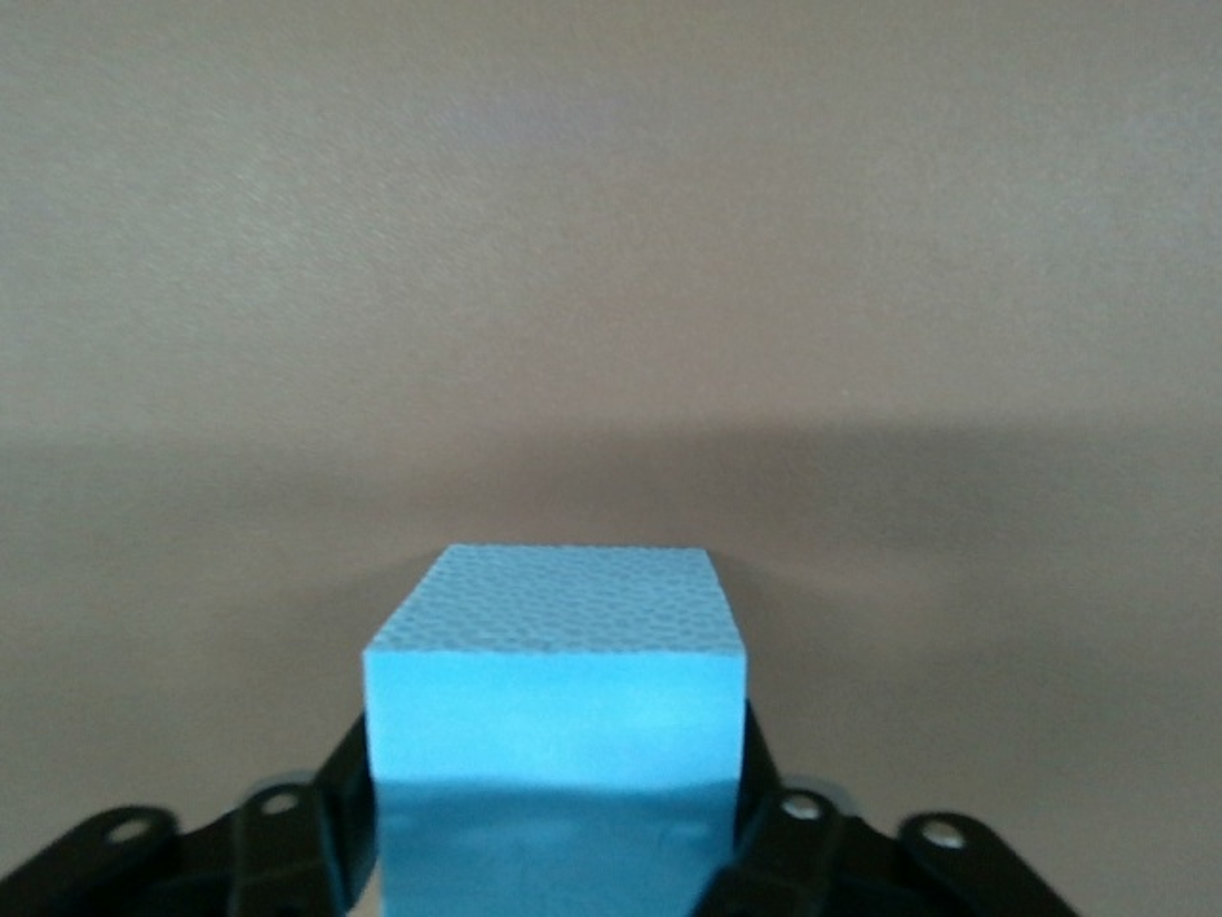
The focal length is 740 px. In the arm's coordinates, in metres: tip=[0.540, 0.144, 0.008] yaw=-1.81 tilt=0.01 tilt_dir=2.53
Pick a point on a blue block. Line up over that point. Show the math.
Blue block: at (556, 717)
Spot straight below the gripper: (567, 730)
Error right in the image ≈ 0.001 m
Error up in the image ≈ 0.025 m
Image right, in the arm's axes = (cos(yaw), sin(yaw)) = (cos(-1.81), sin(-1.81)) = (-0.237, -0.972)
Image up, in the arm's axes = (-sin(yaw), cos(yaw)) = (0.972, -0.237)
Move = error right * image right + error up * image up = 0.001 * (-0.237, -0.972) + 0.025 * (0.972, -0.237) = (0.024, -0.007) m
Goal = tip + move = (0.540, 0.144) + (0.024, -0.007) = (0.564, 0.137) m
Length of the move = sqrt(0.024^2 + (-0.007)^2) = 0.025 m
Already lined up (within 0.02 m)? 0.025 >= 0.02, so no
